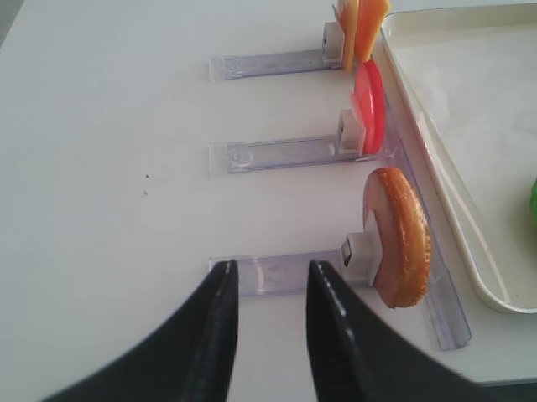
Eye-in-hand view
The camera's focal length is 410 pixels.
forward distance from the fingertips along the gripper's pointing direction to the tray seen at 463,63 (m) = 0.38
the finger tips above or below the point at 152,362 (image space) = above
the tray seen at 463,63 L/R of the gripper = right
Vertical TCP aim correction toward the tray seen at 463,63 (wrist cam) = up
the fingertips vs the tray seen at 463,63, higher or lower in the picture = lower
